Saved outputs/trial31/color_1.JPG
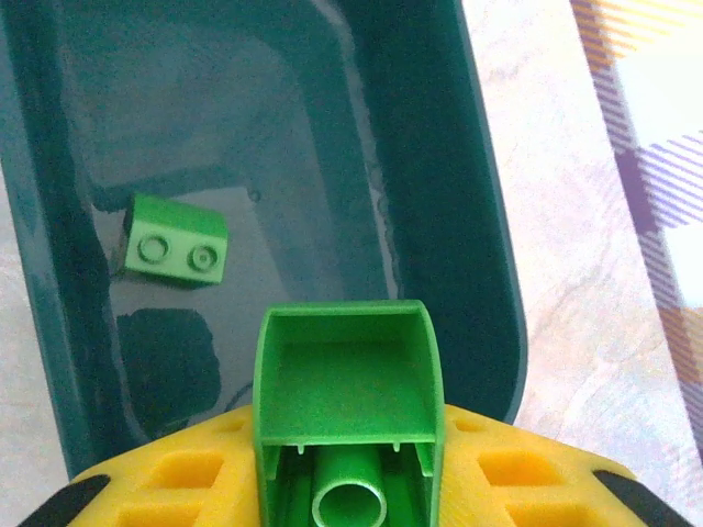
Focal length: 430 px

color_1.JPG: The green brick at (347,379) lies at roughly 0.085 meters from the camera.
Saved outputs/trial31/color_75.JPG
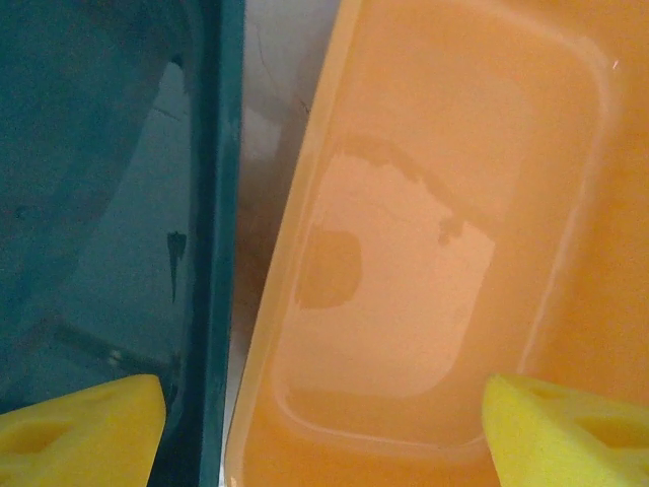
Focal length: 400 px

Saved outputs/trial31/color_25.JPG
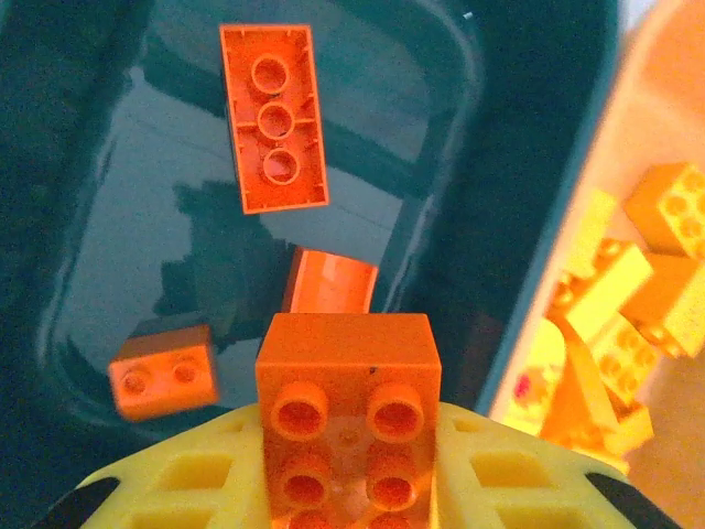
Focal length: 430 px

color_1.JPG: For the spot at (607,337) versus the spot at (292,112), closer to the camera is the spot at (292,112).
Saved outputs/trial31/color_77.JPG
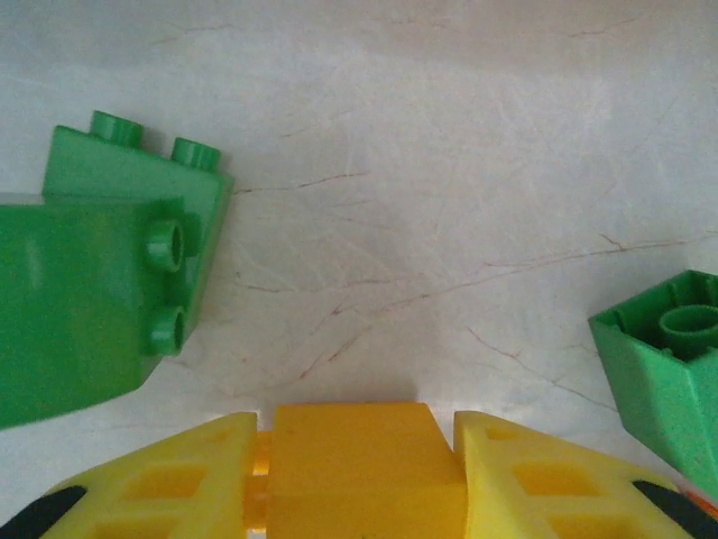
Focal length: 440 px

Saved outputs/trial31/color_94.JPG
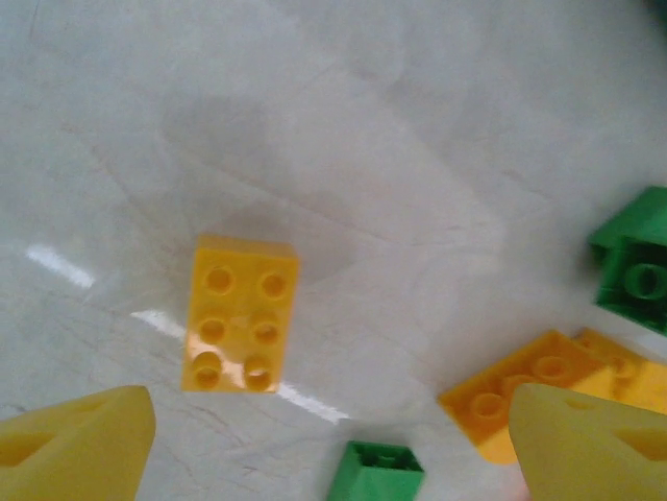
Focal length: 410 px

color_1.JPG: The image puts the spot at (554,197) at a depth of 0.321 meters.
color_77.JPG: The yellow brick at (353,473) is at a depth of 0.083 meters.
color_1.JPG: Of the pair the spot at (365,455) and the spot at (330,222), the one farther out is the spot at (330,222).
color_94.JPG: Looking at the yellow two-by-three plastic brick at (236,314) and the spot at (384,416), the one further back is the spot at (384,416).
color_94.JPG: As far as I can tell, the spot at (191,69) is 0.123 meters from the camera.
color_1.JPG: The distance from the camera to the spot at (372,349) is 0.094 meters.
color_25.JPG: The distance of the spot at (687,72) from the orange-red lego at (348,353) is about 0.225 meters.
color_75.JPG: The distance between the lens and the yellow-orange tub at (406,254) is 0.190 meters.
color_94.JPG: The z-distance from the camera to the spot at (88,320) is 0.135 meters.
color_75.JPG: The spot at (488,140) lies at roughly 0.189 meters from the camera.
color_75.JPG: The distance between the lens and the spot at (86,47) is 0.156 meters.
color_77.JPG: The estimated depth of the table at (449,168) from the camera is 0.105 meters.
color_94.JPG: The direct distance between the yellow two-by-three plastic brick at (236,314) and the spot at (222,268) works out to 0.016 meters.
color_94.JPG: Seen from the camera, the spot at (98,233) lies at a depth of 0.129 meters.
